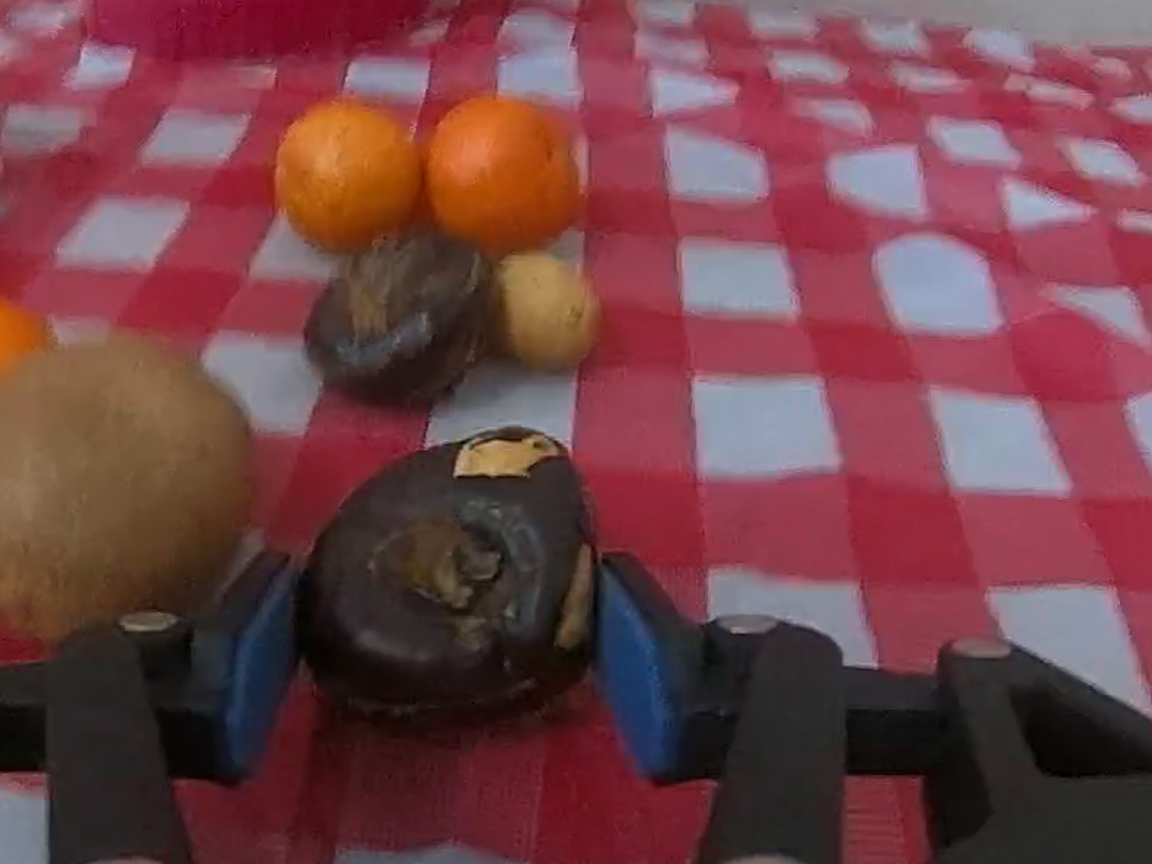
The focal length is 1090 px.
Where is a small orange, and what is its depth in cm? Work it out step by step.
Position in the image: (503, 177)
Opposite edges: (428, 188), (574, 159)
Span in pixels = √((574 − 428)² + (188 − 159)²) = 149 px
Physical span ≈ 3.4 cm
Depth = focal length × physical span / span in pixels = 1090 × 3.4 / 149 = 24.9 cm
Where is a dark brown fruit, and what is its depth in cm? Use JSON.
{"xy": [446, 596], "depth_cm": 12.3}
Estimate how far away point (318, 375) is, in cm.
22.0
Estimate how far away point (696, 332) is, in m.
0.24
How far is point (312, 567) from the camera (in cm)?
13.1
